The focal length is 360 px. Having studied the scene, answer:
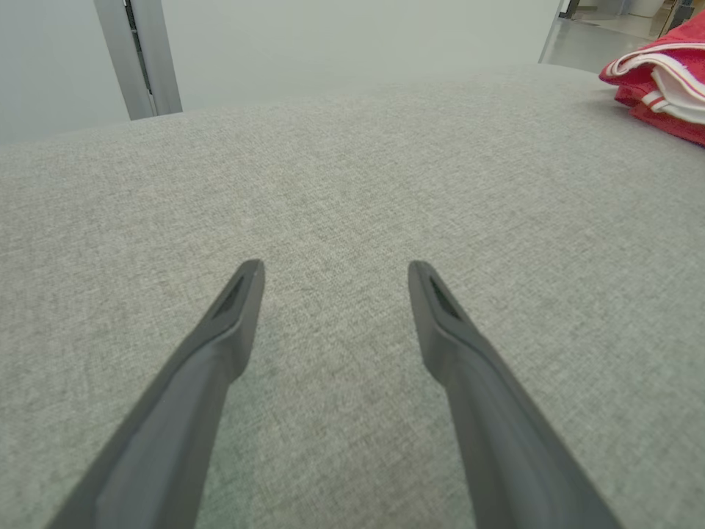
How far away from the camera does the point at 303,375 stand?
10.4 centimetres

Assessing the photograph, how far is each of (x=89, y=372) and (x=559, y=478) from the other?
11.4 centimetres

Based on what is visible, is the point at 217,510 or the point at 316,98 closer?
the point at 217,510

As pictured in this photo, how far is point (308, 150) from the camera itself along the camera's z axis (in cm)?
20.4

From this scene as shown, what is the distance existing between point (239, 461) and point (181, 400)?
0.107ft

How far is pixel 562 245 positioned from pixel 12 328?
210mm

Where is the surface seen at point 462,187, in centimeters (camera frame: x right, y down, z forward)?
(5.7, -4.0, 18.8)

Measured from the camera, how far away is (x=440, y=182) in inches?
7.43

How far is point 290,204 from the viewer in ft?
0.529

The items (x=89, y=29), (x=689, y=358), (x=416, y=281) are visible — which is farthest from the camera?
(x=89, y=29)

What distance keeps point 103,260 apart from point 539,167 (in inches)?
8.95

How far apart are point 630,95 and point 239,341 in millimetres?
371

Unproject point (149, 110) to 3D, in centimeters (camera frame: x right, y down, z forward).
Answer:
(-29.8, -22.8, 49.4)

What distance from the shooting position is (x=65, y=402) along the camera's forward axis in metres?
0.089

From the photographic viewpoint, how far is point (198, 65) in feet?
1.624

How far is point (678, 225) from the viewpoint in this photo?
188 mm

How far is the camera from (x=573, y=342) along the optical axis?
0.409 feet

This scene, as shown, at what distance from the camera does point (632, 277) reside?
153mm

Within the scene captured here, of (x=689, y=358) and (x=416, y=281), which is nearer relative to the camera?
(x=416, y=281)

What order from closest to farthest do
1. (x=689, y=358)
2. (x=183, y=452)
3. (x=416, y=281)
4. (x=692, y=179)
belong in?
(x=183, y=452) → (x=416, y=281) → (x=689, y=358) → (x=692, y=179)

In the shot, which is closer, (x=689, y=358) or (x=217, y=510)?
(x=217, y=510)

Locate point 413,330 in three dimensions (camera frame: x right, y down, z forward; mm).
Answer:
(20, 21, 119)

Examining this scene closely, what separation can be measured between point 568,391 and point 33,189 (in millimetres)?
235
